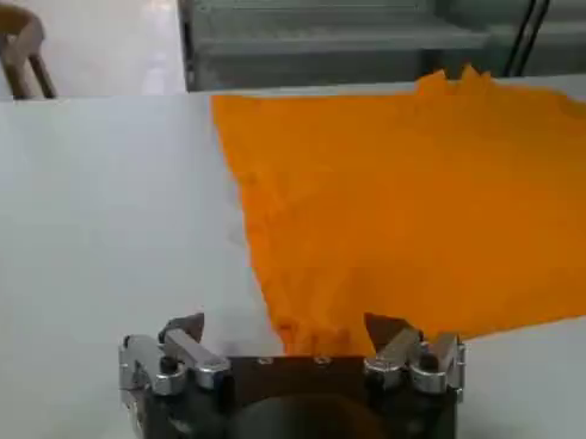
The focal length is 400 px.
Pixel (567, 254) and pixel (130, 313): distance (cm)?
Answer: They're about 33.8 cm apart.
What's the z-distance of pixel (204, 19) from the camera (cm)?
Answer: It's 124.9 cm away.
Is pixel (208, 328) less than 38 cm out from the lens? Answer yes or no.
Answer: yes
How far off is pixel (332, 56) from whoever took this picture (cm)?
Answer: Estimated at 149.4 cm.
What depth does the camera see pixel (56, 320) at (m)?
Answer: The camera is 0.246 m from pixel (56, 320).
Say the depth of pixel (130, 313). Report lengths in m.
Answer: Roughly 0.256 m.
